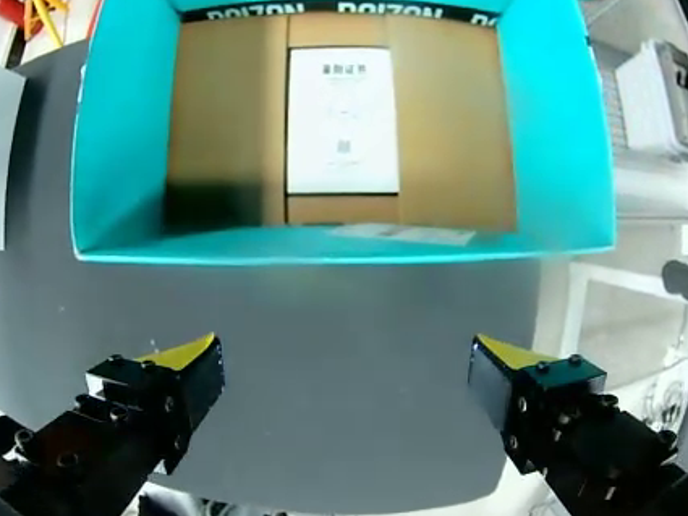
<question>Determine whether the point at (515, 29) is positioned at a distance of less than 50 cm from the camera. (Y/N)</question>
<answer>Y.</answer>
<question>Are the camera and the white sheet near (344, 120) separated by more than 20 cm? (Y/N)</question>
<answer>Y.</answer>
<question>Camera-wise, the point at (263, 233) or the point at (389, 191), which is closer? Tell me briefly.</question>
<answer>The point at (263, 233).</answer>
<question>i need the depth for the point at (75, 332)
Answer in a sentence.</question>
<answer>I'd say 37 cm.</answer>
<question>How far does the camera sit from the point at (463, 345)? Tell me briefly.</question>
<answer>Roughly 36 cm.</answer>
